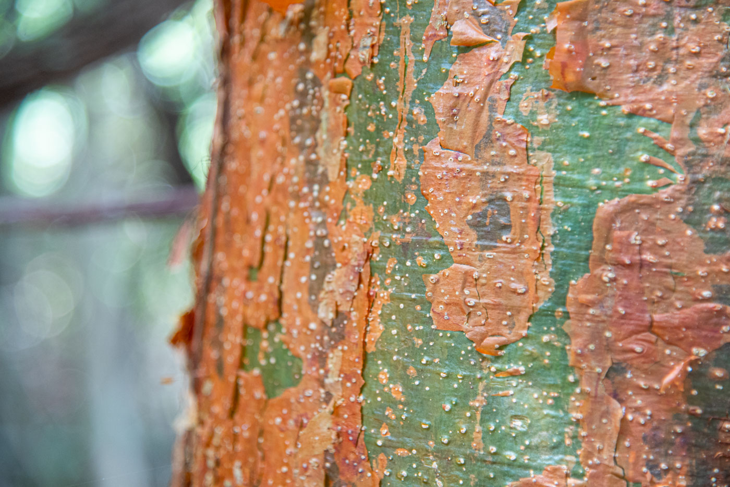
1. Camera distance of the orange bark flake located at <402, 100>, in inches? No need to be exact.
12
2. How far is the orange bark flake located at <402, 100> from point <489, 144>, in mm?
54
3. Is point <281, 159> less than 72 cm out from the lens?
yep
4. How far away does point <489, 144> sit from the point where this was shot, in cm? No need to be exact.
29
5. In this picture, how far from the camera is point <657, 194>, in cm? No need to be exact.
28
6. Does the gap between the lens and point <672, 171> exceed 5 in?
yep
